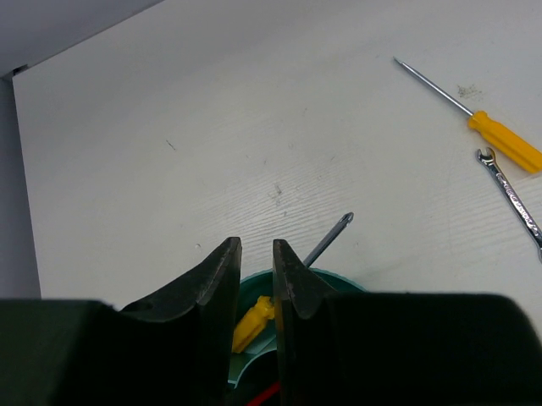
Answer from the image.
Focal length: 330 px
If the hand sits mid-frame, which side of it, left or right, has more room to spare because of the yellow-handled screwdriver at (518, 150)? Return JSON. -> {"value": "left"}
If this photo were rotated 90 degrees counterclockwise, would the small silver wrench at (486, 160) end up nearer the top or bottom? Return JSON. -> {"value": "top"}
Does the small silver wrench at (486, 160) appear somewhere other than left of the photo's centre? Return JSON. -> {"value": "yes"}
